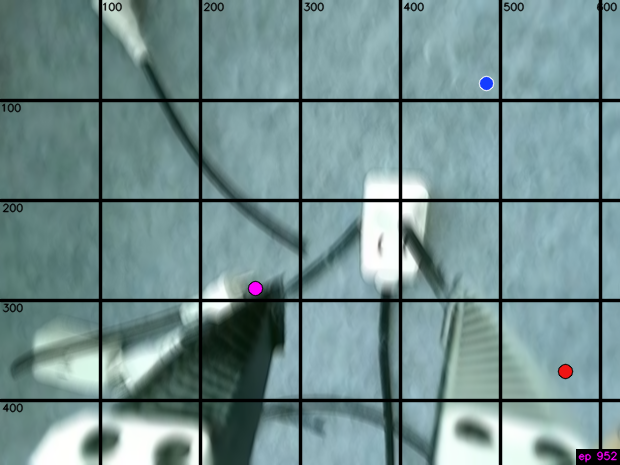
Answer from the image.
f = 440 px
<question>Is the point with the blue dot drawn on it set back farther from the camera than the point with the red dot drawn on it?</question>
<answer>no</answer>
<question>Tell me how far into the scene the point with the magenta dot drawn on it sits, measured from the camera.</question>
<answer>~25.1 centimetres</answer>
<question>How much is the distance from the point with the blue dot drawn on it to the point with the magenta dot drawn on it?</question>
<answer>~15.9 centimetres</answer>
